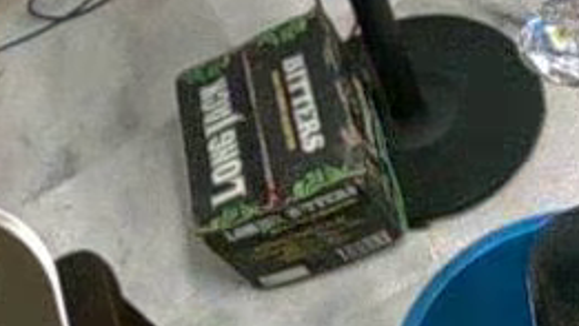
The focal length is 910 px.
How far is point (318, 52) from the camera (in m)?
0.924
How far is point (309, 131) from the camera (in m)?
0.886
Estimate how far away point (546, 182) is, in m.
0.921
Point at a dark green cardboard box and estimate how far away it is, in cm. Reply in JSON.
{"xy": [296, 198], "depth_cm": 86.3}
